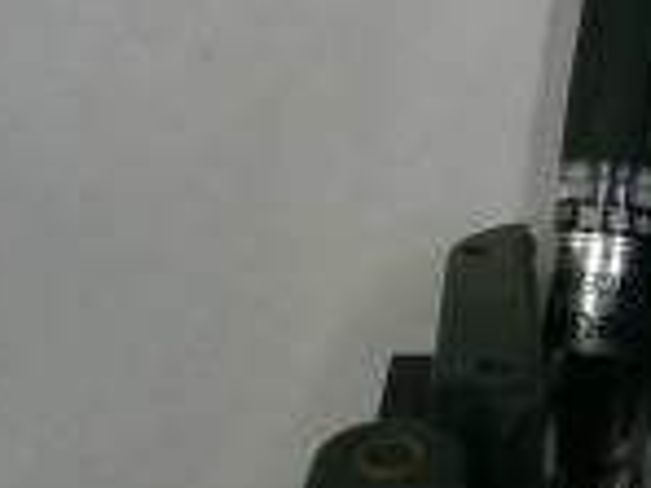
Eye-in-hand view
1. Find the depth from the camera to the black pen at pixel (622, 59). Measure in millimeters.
89 millimeters.
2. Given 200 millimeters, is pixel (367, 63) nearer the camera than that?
Yes.
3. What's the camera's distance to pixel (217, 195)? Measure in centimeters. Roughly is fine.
12 centimeters.
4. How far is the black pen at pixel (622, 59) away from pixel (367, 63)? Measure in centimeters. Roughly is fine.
4 centimeters.
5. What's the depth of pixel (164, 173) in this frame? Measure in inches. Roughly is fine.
5 inches.
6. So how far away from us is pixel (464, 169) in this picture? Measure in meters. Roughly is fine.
0.12 meters.
